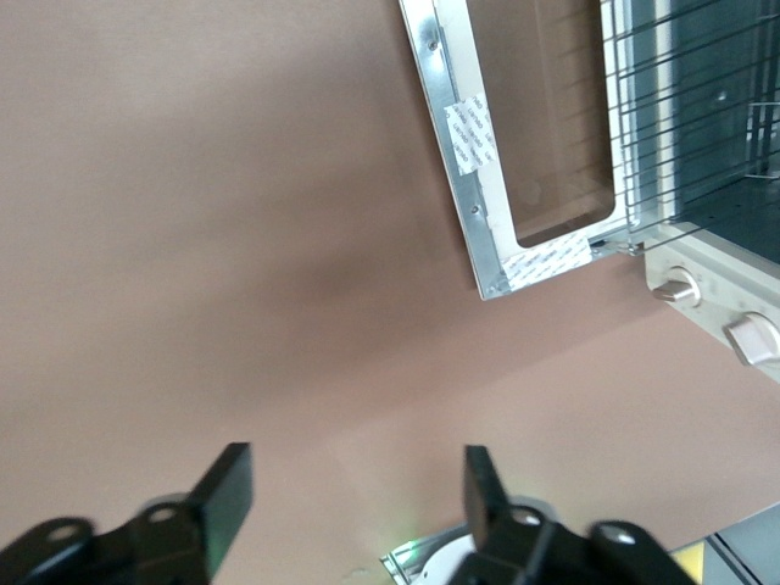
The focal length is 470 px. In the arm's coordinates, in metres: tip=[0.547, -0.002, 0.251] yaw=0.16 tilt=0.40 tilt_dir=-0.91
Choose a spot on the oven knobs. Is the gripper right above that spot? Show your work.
Oven knobs: at (675, 290)
Going straight down, the gripper lands at: (318, 216)
Error right in the image ≈ 0.282 m
Error up in the image ≈ -0.065 m
Image right, in the arm's axes = (cos(yaw), sin(yaw)) = (cos(0.16), sin(0.16)) = (0.987, 0.159)
Image up, in the arm's axes = (-sin(yaw), cos(yaw)) = (-0.159, 0.987)
Move = error right · image right + error up · image up = 0.282 · (0.987, 0.159) + (-0.065) · (-0.159, 0.987) = (0.289, -0.019) m
Target = tip + move = (0.547, -0.002) + (0.289, -0.019) = (0.836, -0.021) m
Length of the move = √(0.289² + (-0.019)²) = 0.290 m
Lined up (within 0.02 m)? 0.290 ≥ 0.02, so no
